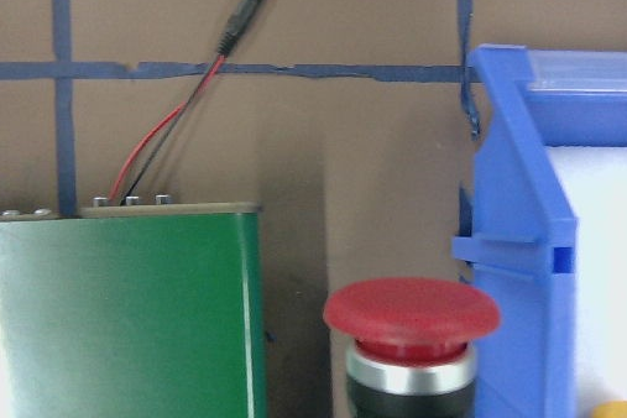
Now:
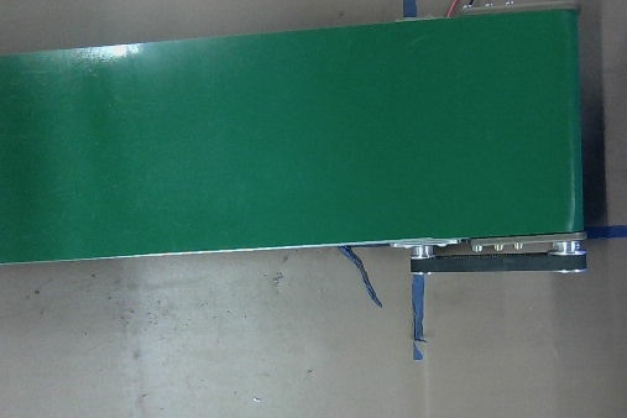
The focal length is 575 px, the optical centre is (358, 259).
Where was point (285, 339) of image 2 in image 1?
out of view
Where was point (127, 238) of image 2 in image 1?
out of view
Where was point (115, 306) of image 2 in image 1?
out of view
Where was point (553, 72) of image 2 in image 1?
[217, 299]
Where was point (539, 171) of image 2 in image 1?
out of view
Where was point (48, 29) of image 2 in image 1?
out of view
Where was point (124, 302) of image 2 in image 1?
out of view
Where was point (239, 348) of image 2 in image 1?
out of view
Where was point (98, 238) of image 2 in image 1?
out of view
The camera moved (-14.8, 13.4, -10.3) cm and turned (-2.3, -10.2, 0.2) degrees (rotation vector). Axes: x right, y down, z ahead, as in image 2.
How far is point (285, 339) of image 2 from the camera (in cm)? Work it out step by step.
Match in image 1: out of view, so can't triangulate
Depth ≈ 49.1 cm
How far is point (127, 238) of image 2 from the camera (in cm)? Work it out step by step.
Match in image 1: out of view, so can't triangulate
Depth ≈ 41.5 cm
